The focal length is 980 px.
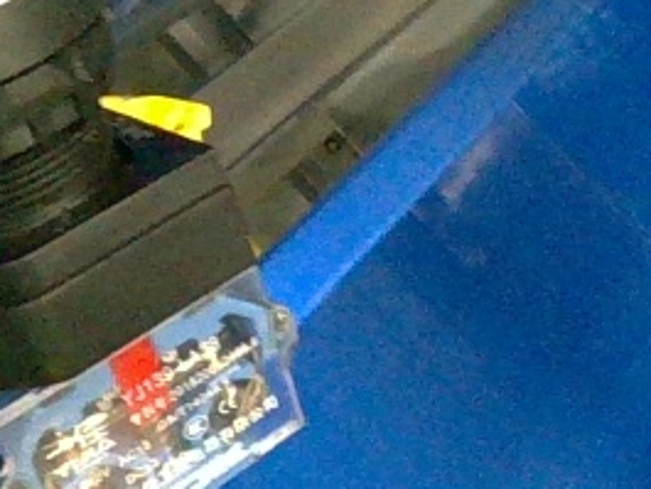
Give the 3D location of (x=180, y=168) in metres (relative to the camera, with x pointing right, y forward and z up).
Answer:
(-0.017, 0.115, 0.009)

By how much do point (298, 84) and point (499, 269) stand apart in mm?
146

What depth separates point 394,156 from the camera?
0.282m

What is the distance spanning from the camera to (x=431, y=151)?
0.290 m

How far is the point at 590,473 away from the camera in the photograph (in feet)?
1.695

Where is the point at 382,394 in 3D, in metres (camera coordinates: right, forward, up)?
(0.026, 0.468, -0.071)

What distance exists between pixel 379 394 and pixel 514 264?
0.128 meters

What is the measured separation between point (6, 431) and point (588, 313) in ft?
1.569

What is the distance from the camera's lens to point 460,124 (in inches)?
11.89

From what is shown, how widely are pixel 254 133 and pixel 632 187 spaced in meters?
0.233

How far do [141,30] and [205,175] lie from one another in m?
0.401

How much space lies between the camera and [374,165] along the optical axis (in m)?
0.277

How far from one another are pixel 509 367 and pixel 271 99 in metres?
0.183

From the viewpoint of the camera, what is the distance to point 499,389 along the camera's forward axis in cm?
51.0

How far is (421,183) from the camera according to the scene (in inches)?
11.13

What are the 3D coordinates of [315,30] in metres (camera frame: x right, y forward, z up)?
(-0.007, 0.546, 0.115)

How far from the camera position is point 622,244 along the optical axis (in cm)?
59.8

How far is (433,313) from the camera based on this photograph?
508 mm
